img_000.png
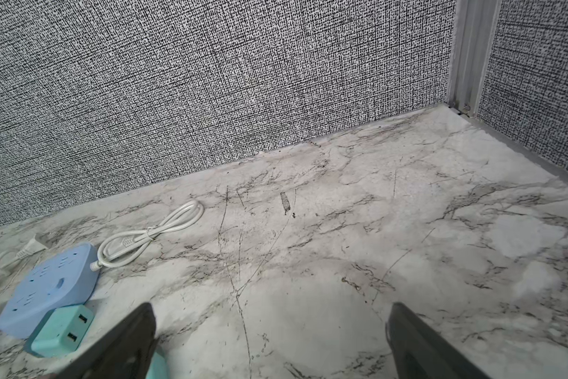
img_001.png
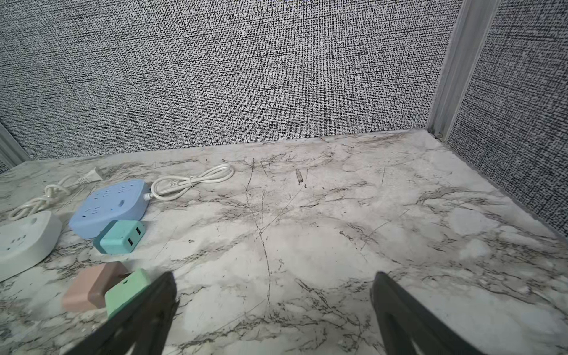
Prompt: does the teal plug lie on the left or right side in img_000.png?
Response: left

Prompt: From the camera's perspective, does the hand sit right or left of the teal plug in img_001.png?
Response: right

